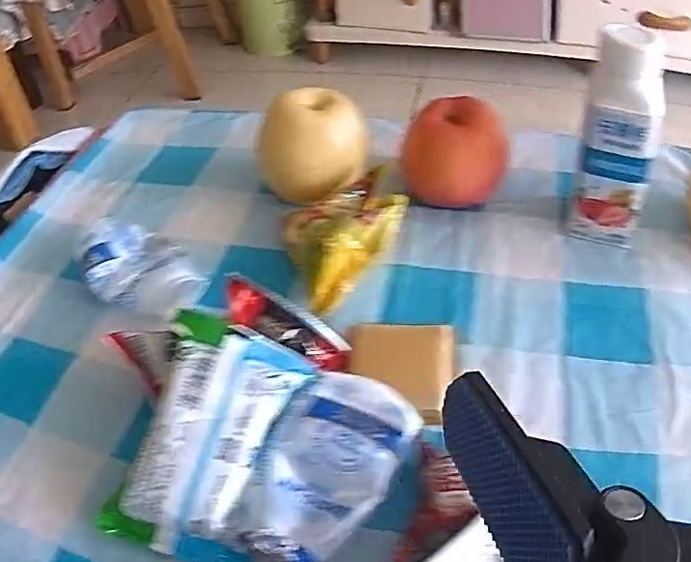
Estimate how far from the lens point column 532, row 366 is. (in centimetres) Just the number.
31.5

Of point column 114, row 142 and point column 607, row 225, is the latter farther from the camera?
no

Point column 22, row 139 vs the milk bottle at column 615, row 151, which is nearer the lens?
milk bottle at column 615, row 151

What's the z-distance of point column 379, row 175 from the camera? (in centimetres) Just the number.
37.9

